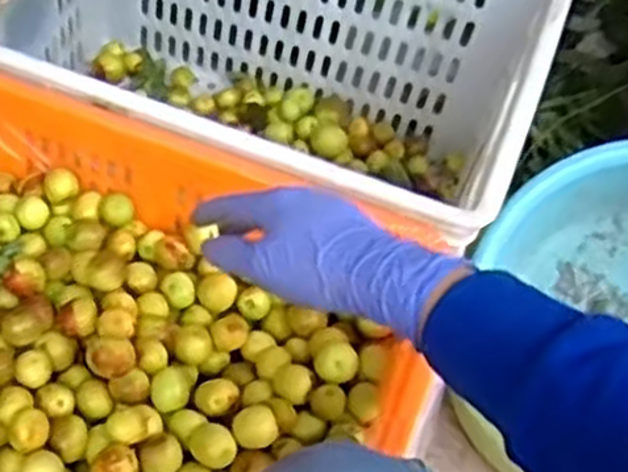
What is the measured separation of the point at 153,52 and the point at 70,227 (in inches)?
17.66

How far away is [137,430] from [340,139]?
521 millimetres

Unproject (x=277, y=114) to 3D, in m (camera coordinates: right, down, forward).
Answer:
(-0.046, -0.140, 1.102)

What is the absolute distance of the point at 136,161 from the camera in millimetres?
777

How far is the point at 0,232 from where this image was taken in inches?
29.97

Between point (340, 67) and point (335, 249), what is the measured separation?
27.19 inches

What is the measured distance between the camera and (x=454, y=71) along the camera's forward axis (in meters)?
1.07

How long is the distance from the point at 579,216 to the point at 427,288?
1.919ft

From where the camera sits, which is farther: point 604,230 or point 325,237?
point 604,230

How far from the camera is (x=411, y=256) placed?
0.44m

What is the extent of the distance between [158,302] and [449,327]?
1.202ft

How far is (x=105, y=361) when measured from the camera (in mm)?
644

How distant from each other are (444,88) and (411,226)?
0.39 meters

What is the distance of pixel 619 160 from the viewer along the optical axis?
89.8cm

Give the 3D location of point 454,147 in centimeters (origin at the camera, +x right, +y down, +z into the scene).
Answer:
(16.0, -10.1, 114.1)

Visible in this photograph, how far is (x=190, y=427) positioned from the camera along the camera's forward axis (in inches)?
25.96

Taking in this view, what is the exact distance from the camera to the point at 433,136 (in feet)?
3.74

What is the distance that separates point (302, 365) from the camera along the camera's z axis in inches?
28.39

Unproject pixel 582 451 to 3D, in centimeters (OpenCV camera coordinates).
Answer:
(10.4, 8.5, 37.7)
